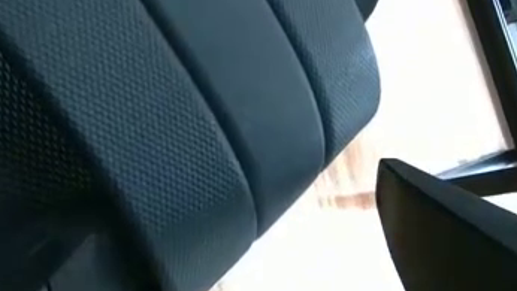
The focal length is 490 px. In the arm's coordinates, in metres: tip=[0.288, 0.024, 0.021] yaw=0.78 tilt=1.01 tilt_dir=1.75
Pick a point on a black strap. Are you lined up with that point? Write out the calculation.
Black strap: pixel (141, 21)
Going straight down, the gripper lands at: (271, 176)
Offset right in the picture ≈ -0.046 m
Offset up in the picture ≈ 0.015 m
Picture right, in the arm's axes = (cos(yaw), sin(yaw)) = (cos(0.78), sin(0.78)) = (0.711, 0.703)
Picture up, in the arm's axes = (-sin(yaw), cos(yaw)) = (-0.703, 0.711)
Move = offset right * picture right + offset up * picture up = -0.046 * (0.711, 0.703) + 0.015 * (-0.703, 0.711) = (-0.043, -0.022) m
Target = tip + move = (0.288, 0.024) + (-0.043, -0.022) = (0.245, 0.002) m
Length of the move = sqrt((-0.043)^2 + (-0.022)^2) = 0.048 m
Lined up (within 0.02 m)? 0.048 >= 0.02, so no
